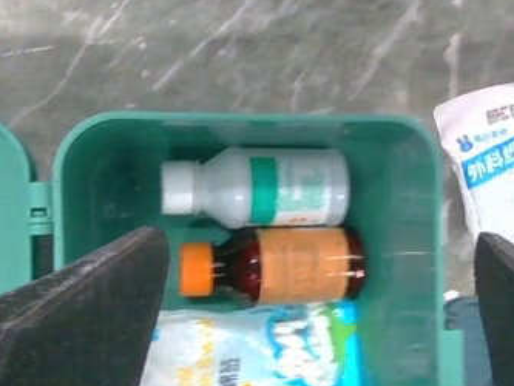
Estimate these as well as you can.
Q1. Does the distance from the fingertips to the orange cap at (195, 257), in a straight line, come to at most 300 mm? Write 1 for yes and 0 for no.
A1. 1

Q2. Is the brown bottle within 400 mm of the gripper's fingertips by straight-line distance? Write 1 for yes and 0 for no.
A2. 1

